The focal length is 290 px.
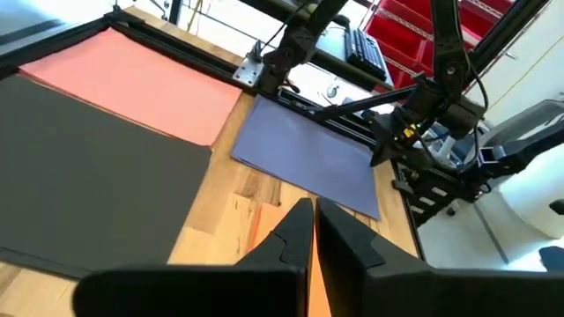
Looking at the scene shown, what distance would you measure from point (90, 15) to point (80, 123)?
32.9 centimetres

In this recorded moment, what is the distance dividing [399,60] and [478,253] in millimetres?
1875

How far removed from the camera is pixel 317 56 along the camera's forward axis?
100.0 centimetres

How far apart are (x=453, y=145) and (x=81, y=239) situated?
2.37 meters

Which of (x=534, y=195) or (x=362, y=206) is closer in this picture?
(x=362, y=206)

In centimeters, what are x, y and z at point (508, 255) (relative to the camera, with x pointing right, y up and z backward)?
(177.9, -75.1, -224.9)

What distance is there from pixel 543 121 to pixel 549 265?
3.151ft

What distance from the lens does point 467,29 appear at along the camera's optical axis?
8.572 feet

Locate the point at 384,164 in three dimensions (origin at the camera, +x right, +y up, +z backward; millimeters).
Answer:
(248, -6, -708)

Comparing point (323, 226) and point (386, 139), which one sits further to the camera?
point (386, 139)

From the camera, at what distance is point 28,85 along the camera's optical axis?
417mm

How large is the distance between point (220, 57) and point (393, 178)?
0.53 metres

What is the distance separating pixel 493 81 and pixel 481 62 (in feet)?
9.01

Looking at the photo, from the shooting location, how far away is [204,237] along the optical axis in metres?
0.37

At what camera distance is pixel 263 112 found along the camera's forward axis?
2.090ft

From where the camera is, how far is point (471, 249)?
210.7cm

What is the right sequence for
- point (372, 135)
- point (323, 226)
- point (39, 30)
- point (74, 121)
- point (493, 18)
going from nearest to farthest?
1. point (323, 226)
2. point (74, 121)
3. point (39, 30)
4. point (372, 135)
5. point (493, 18)

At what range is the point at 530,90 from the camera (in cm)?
260.1

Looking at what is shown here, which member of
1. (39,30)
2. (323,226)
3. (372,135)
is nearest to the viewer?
(323,226)

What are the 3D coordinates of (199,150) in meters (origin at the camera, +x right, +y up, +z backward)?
(-0.142, 0.019, -0.474)

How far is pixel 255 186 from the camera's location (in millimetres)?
473

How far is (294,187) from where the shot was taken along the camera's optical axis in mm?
510

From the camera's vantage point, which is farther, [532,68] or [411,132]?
[532,68]
